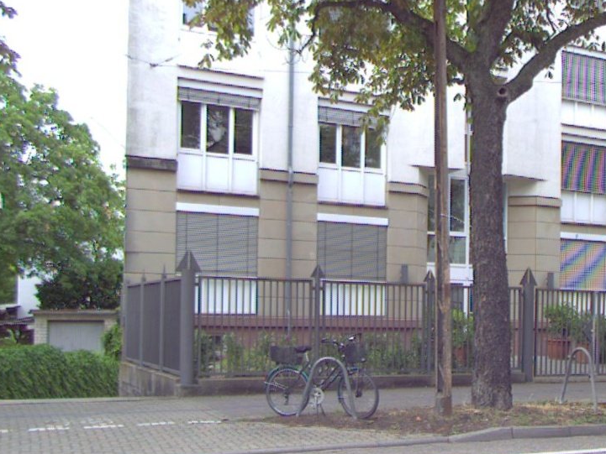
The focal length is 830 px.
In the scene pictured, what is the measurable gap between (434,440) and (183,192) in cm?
1221

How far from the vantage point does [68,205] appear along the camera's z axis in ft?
118

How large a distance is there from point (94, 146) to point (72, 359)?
1855 centimetres

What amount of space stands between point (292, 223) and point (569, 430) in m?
12.3

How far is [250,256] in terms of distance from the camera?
21.4 meters

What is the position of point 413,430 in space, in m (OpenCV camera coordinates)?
(1.45, 2.56, 10.62)

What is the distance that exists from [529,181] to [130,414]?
665 inches

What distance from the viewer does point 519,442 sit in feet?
31.4

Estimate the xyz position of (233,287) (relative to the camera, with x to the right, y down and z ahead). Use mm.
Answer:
(-1749, 1505, 21253)

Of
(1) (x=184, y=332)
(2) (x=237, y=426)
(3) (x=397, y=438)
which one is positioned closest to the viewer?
(3) (x=397, y=438)

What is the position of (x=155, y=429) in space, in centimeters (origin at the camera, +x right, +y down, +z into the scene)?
(-187, 248, 1055)

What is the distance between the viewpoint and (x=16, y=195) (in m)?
36.2

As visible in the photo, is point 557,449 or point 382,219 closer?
point 557,449

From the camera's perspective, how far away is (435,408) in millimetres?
11492

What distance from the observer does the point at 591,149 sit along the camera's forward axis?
86.1ft

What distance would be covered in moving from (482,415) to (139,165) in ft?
39.0

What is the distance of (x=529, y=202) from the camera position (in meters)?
25.0

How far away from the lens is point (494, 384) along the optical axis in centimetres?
1191

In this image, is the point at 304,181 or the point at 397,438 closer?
the point at 397,438

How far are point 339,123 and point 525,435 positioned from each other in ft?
56.6

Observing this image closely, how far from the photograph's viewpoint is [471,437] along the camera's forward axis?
10.1 metres

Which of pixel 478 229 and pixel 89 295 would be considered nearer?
pixel 478 229

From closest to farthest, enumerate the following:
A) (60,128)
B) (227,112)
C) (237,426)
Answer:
(237,426), (227,112), (60,128)
